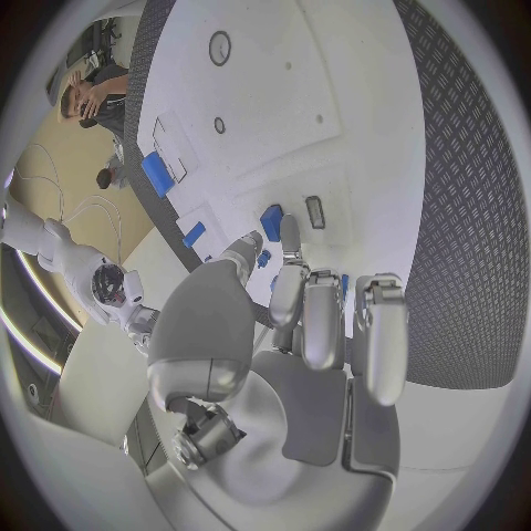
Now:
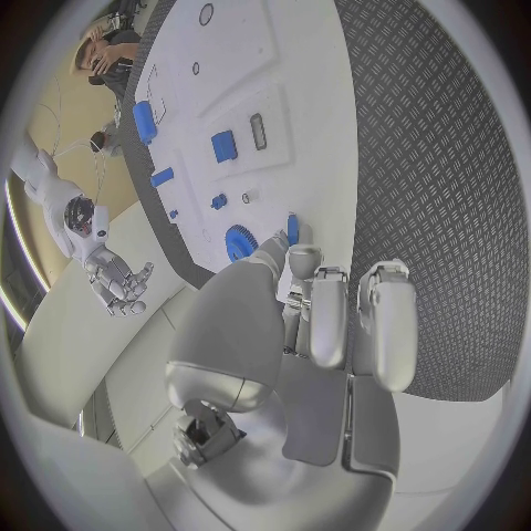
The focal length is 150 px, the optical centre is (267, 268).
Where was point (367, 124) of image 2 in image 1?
[428, 213]
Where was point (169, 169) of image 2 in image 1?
[199, 224]
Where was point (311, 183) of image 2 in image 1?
[368, 260]
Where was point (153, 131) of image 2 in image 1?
[171, 184]
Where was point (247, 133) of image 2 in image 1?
[301, 211]
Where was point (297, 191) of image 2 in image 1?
[353, 264]
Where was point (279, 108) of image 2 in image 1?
[342, 194]
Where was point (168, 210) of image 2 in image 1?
[200, 253]
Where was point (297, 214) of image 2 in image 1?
[351, 279]
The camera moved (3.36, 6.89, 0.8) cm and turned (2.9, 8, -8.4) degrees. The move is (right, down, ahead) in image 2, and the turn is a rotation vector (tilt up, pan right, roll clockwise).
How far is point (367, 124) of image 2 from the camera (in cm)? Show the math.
Same point in image 1: (428, 213)
Lens distortion: too large to triangulate
Depth by eye ≈ 7.2 cm
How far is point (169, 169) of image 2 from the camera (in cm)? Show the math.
Same point in image 1: (199, 224)
Lens distortion: too large to triangulate
Depth by eye ≈ 19.2 cm
